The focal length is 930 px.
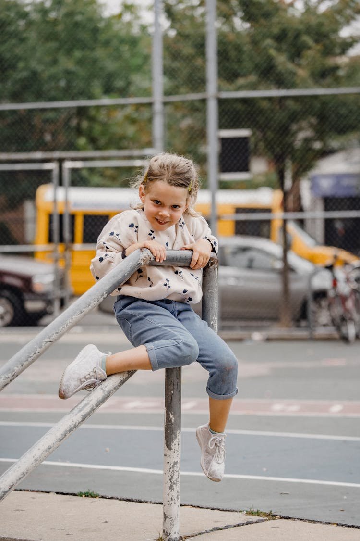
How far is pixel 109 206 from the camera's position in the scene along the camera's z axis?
62.2 feet

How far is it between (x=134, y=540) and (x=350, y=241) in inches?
621

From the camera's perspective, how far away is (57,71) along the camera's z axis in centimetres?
1922

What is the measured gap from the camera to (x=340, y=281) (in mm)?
13664

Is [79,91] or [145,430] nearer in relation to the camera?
[145,430]

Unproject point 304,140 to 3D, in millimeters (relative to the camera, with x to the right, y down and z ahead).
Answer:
(1918, -2011, 14312)

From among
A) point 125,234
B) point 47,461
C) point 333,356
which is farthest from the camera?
point 333,356

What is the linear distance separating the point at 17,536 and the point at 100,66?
16.6 m

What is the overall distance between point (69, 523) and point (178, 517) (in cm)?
73

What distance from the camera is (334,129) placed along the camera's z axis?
14273 mm

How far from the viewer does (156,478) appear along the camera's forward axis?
548 centimetres

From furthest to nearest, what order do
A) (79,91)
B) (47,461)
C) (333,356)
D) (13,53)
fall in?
(79,91) → (13,53) → (333,356) → (47,461)

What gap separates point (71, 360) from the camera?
37.0ft

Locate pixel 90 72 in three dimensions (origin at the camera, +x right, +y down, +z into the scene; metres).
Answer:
(-1.92, -4.24, 19.84)

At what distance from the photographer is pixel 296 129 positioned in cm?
1419

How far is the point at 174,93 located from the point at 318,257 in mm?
4907

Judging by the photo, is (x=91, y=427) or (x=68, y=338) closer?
(x=91, y=427)

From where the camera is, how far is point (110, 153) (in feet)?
43.7

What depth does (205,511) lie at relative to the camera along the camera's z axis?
4.62m

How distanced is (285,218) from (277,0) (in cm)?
340

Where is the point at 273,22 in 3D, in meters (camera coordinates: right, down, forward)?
(1.38, -3.65, 13.66)

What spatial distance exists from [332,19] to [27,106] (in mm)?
4595

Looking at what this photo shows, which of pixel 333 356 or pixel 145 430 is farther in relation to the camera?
pixel 333 356
